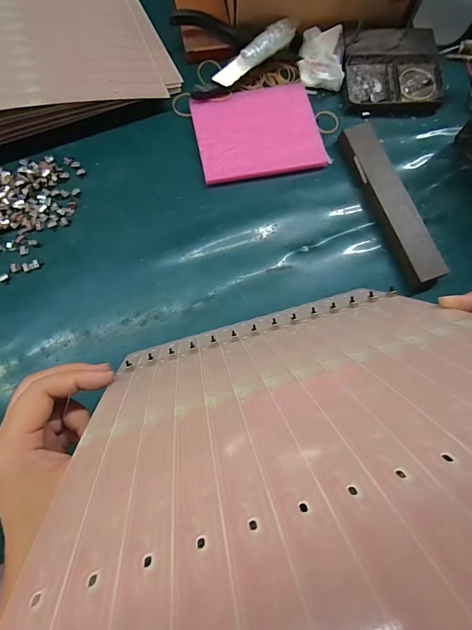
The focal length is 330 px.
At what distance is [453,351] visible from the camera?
0.553 feet

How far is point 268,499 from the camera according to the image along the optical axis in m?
0.11

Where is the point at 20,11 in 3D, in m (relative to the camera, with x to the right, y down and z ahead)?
(-0.241, -0.339, 0.370)

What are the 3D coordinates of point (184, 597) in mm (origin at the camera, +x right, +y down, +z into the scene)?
(-14, 77, 90)

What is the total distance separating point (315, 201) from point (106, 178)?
0.759 feet

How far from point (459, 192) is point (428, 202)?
33 mm

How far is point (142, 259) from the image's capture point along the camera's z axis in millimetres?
344

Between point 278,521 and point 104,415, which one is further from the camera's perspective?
point 104,415

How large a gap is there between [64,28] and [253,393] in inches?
18.31

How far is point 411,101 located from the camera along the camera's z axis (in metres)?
0.39

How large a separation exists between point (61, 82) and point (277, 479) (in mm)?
430

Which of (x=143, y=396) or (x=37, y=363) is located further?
(x=37, y=363)

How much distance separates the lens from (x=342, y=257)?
348 millimetres

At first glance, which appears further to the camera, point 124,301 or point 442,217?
point 442,217

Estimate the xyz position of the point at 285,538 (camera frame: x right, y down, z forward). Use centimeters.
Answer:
(1.5, 6.7, 9.9)

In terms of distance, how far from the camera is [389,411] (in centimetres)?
13.8

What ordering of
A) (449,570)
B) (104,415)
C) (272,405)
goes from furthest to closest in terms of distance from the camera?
(104,415)
(272,405)
(449,570)

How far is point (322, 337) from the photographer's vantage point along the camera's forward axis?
0.23 metres

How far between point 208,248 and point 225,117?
6.21 inches

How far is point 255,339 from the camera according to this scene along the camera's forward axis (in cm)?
25.7

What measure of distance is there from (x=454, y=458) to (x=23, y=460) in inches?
8.49

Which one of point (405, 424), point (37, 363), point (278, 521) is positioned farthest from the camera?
point (37, 363)

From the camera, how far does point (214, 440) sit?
148mm
